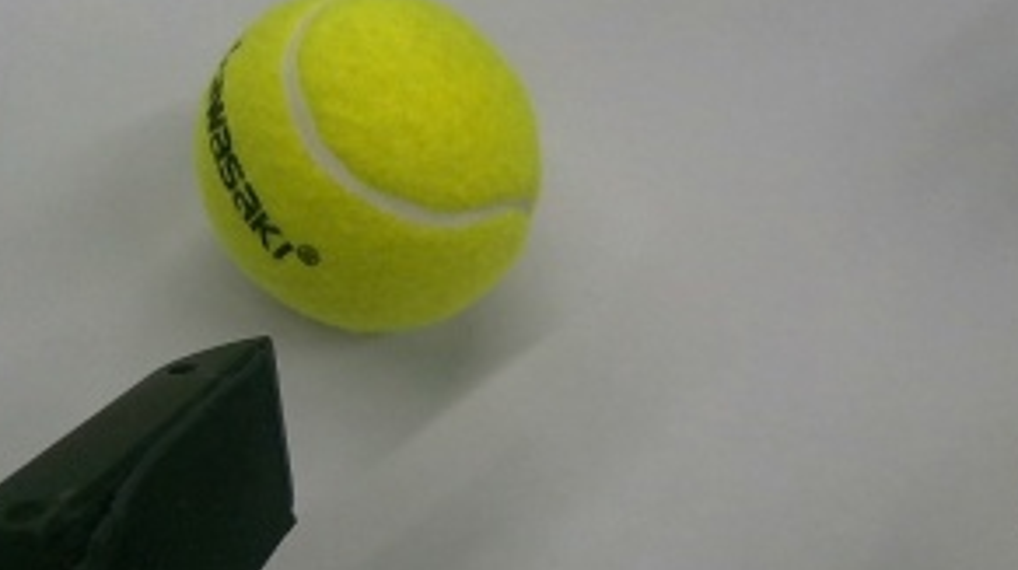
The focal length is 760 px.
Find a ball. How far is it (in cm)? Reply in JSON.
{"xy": [369, 152], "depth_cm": 12.5}
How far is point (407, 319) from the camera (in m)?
0.148
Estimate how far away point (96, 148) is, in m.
0.177
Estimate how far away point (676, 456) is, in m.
0.179
